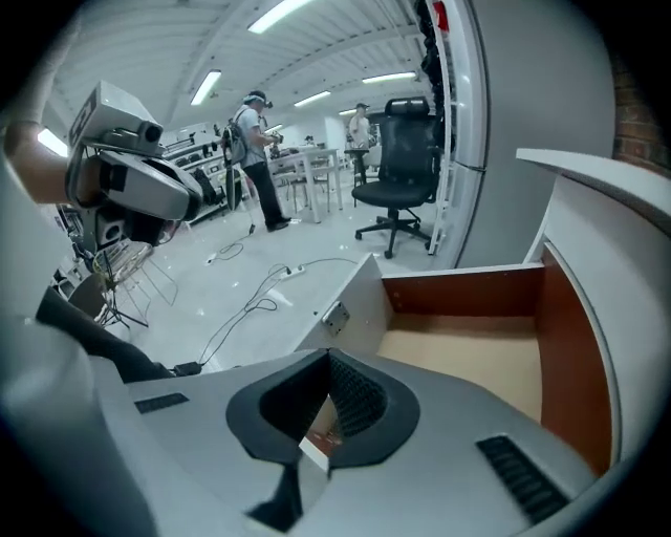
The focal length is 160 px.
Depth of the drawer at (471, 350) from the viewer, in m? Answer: 0.2 m
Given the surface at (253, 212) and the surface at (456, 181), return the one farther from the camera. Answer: the surface at (253, 212)
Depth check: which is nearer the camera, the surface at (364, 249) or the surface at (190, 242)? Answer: the surface at (364, 249)
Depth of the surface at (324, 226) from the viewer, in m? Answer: 1.7 m
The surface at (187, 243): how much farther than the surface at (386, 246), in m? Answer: 0.8 m
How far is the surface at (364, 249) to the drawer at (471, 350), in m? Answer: 1.1 m
